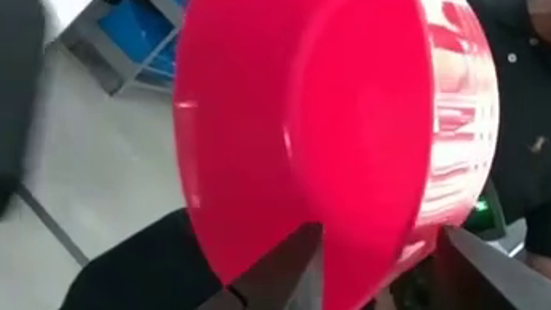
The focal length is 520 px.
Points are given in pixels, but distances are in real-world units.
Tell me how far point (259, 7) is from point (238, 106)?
0.04 meters

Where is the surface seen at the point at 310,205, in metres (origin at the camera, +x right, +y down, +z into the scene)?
(0.014, 0.019, 0.197)

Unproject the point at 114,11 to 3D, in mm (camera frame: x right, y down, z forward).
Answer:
(-1137, -1022, 3828)

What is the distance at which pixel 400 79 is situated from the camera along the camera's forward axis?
170mm

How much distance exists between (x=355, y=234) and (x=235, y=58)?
82 mm

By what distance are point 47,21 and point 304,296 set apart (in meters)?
0.06

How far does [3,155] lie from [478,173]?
112 millimetres

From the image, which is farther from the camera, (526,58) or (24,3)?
(526,58)

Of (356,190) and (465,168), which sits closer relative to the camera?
(465,168)

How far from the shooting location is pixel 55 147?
8.743 ft

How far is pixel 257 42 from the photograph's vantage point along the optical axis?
0.657 feet

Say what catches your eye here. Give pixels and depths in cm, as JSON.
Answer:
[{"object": "outer wall", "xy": [460, 103], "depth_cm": 12.3}]

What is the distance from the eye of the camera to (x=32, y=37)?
0.277 ft

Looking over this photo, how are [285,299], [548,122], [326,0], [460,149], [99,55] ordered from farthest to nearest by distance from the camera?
[99,55]
[548,122]
[326,0]
[460,149]
[285,299]

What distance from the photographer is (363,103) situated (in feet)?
0.61

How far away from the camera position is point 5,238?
1985 millimetres

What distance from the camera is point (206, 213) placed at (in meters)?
0.20

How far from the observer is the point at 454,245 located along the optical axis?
0.09 metres
